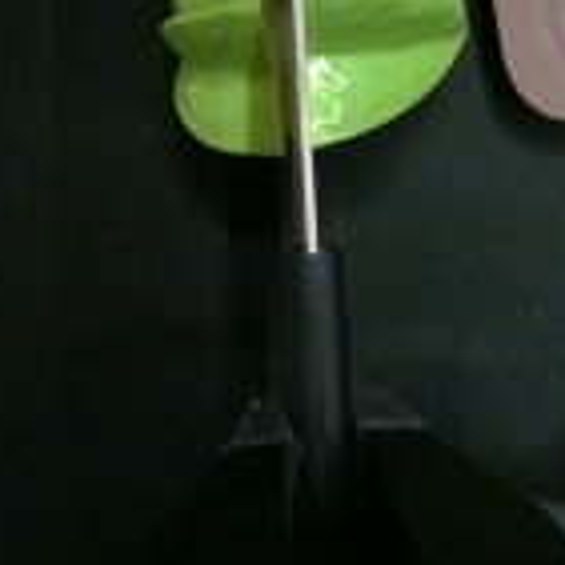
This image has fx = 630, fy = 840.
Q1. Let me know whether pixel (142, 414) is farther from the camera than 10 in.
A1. No

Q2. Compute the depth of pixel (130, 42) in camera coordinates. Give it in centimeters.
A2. 20.1 cm

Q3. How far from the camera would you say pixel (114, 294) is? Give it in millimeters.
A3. 201 mm

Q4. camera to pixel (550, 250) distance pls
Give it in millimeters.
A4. 178 mm

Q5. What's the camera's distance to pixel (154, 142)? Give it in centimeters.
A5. 20.0 cm

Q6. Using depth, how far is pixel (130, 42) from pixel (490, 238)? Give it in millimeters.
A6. 119 mm

